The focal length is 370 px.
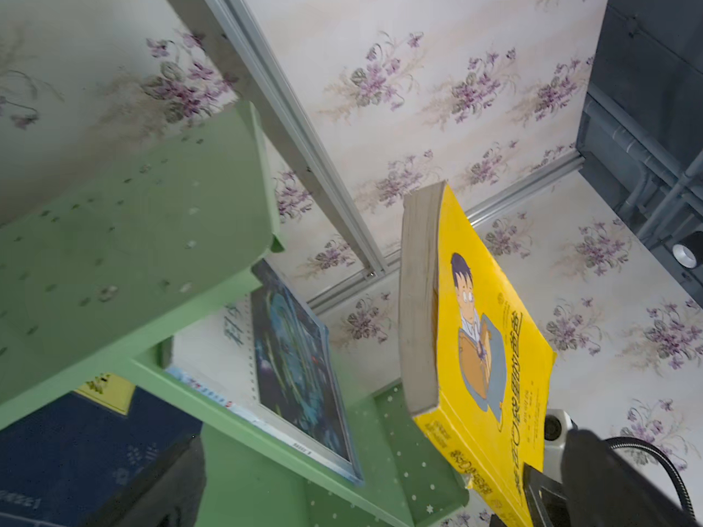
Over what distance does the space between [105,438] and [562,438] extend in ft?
1.242

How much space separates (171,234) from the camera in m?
0.214

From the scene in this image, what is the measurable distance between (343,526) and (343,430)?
0.833 ft

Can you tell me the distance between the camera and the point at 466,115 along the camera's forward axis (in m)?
0.652

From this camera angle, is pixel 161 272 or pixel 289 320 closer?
pixel 161 272

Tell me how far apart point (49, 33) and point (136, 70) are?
7.2 cm

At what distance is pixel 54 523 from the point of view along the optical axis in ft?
0.828

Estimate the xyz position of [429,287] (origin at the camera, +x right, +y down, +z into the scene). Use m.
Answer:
(0.040, 0.011, 0.186)

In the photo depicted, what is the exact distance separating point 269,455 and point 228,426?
5.2cm

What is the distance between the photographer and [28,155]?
0.433 meters

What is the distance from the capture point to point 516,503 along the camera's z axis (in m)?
0.233

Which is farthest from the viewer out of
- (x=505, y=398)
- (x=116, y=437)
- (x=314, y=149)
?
(x=314, y=149)

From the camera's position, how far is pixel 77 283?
222 millimetres

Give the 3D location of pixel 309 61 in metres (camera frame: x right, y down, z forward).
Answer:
(-0.053, -0.248, 0.479)

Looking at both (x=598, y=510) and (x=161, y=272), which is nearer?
(x=598, y=510)

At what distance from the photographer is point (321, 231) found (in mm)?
746

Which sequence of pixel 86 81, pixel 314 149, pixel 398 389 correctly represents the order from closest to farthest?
pixel 86 81 → pixel 314 149 → pixel 398 389

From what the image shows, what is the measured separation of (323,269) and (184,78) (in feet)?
1.563

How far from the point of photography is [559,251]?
2.674ft

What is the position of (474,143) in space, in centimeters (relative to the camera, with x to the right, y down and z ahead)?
(24.9, -22.6, 71.3)

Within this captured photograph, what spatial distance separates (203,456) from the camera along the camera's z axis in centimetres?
10.3

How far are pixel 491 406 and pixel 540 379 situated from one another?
4.50 inches

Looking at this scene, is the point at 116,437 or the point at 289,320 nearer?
the point at 116,437
